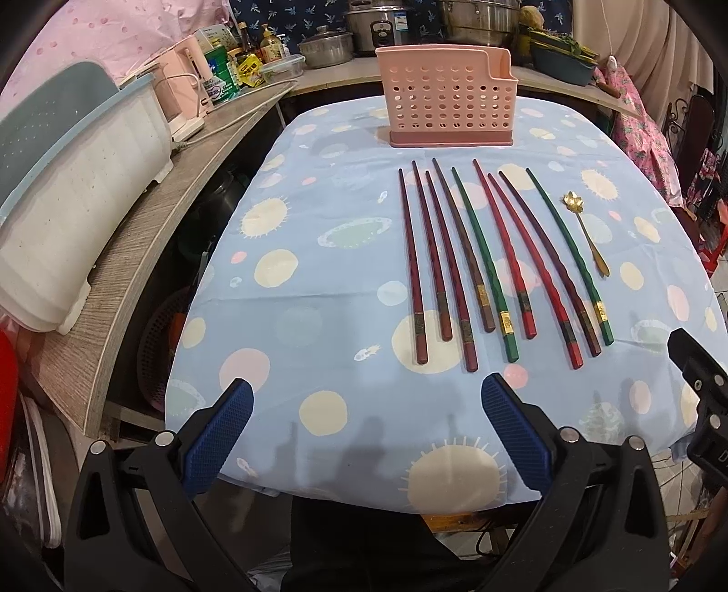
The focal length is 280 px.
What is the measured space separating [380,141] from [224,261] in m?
0.28

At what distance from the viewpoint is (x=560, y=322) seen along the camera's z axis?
185mm

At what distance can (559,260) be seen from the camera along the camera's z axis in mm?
212

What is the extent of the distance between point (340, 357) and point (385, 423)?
60 millimetres

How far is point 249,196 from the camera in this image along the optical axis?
35.2cm

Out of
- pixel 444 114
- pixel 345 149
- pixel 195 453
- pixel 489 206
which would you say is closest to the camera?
pixel 195 453

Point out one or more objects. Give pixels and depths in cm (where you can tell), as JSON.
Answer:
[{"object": "pink perforated utensil holder", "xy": [448, 98], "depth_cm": 28.2}, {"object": "wooden counter", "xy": [137, 246], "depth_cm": 24.6}, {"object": "small gold spoon", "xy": [587, 232], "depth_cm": 22.6}, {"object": "blue patterned tablecloth", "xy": [328, 319], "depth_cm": 22.7}, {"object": "white dish rack", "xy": [78, 182]}]

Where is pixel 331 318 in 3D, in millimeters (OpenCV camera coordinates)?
(-28, 19, 227)

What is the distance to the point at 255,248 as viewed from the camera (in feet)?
0.95

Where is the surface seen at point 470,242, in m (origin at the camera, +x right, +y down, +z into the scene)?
(0.097, -0.049, 0.242)

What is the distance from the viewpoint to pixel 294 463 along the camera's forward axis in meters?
0.17

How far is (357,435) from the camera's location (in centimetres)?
17.3

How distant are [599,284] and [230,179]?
0.68 meters

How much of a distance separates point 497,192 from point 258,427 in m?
0.33

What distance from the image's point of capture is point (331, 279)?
248 mm

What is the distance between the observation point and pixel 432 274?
0.23 metres

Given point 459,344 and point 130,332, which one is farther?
point 130,332
